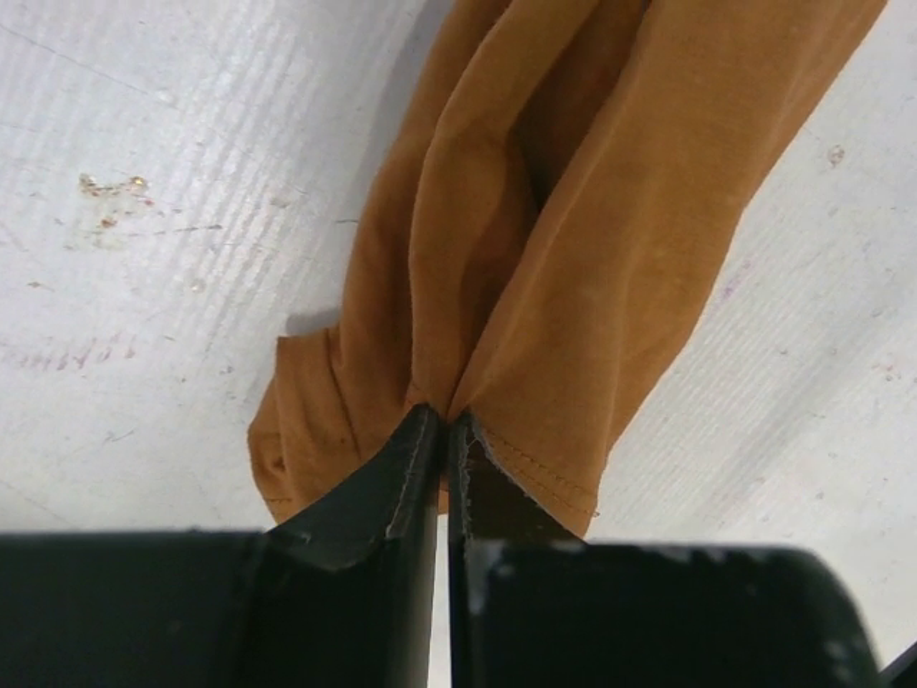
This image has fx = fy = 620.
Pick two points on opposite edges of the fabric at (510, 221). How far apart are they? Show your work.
Physical span ≈ 9.0 cm
Opposite edges: (389, 152), (694, 325)
Span in pixels = sqrt((694 - 389)^2 + (325 - 152)^2) = 351 px
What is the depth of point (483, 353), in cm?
14.7
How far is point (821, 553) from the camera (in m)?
0.238
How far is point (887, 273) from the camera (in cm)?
18.5
